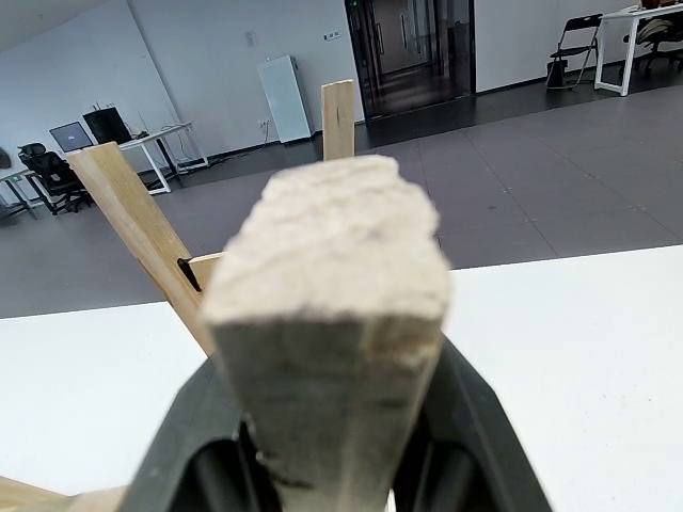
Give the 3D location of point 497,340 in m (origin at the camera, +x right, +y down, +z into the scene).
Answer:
(0.135, 0.057, 0.277)

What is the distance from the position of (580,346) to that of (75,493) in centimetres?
41.5

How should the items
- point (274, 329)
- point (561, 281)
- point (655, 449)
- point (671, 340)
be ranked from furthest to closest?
point (561, 281) > point (671, 340) > point (655, 449) > point (274, 329)

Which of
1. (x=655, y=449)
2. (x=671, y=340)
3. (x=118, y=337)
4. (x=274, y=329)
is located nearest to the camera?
(x=274, y=329)

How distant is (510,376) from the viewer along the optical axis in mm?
248

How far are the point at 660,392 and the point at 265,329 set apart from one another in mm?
287

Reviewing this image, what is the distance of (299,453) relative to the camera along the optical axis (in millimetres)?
66

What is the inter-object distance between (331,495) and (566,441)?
0.207 m

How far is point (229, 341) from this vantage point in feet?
0.175

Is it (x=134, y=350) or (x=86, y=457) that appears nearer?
(x=86, y=457)

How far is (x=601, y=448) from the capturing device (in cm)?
19.7

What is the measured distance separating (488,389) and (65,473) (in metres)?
0.361

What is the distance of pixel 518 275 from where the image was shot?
334 millimetres

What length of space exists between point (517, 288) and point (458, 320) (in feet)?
0.235

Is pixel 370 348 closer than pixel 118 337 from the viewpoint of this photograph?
Yes

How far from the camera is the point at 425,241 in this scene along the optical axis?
0.060 m

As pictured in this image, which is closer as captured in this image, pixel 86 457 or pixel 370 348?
pixel 370 348

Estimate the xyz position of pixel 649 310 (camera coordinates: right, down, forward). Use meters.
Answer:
(0.254, 0.030, 0.265)

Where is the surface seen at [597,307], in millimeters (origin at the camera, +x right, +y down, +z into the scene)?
(221, 29, 279)

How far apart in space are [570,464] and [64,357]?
531 mm

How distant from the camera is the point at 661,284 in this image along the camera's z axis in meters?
0.282

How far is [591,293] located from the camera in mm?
294

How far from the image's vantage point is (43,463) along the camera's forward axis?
28.3cm
